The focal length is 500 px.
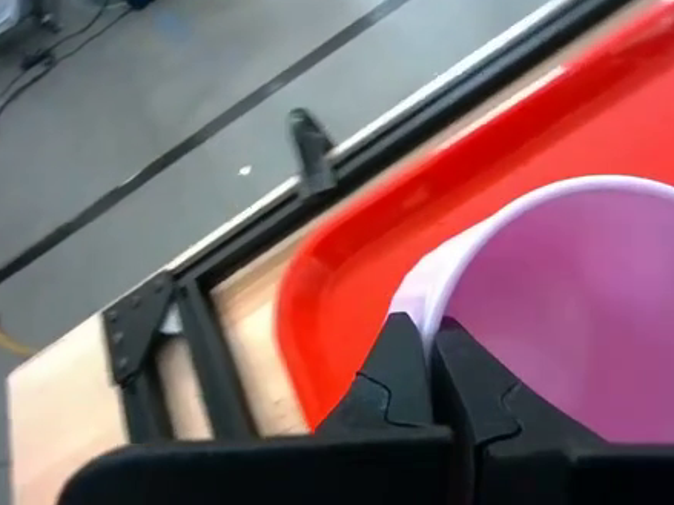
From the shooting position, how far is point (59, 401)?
0.390 m

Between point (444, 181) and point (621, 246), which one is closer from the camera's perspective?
point (621, 246)

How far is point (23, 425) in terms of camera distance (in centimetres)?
39.6

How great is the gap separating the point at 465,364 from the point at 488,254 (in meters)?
0.069

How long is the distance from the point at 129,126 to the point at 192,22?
552 millimetres

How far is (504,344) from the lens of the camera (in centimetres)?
15.6

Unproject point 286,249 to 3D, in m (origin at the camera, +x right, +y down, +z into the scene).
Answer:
(-0.035, -0.002, 0.363)

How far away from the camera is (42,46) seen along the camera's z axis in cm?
260.4

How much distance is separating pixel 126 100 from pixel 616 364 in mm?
2301

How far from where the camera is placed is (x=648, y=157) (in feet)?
0.899

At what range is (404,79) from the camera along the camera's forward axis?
1.579 meters

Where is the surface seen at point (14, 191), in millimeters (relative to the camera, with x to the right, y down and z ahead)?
(-1301, -249, 2163)

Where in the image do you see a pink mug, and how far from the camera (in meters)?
(634, 309), 0.136 meters

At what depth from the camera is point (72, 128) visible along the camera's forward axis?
2.206 meters

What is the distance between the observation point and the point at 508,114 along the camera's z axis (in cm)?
30.6

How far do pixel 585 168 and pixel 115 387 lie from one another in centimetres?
34.4

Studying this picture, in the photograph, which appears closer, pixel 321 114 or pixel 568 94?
pixel 568 94

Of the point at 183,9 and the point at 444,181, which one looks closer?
the point at 444,181
